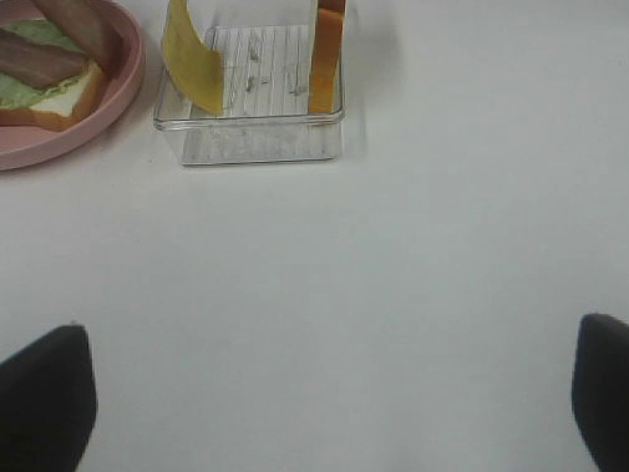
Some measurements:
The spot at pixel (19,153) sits 45.1 centimeters from the camera.
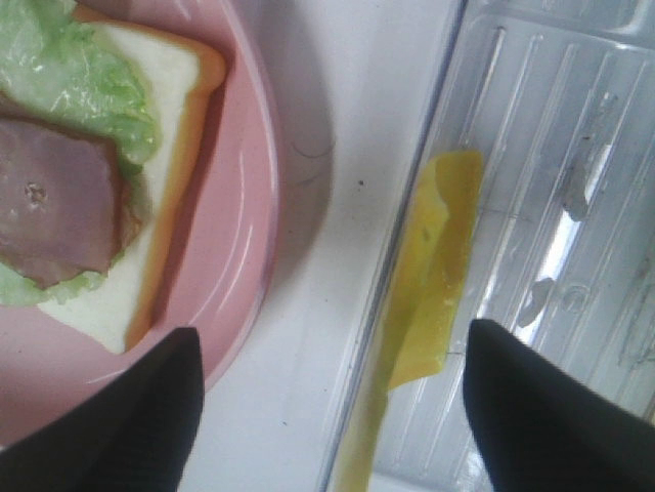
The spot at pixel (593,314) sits 17.8 centimeters from the camera.
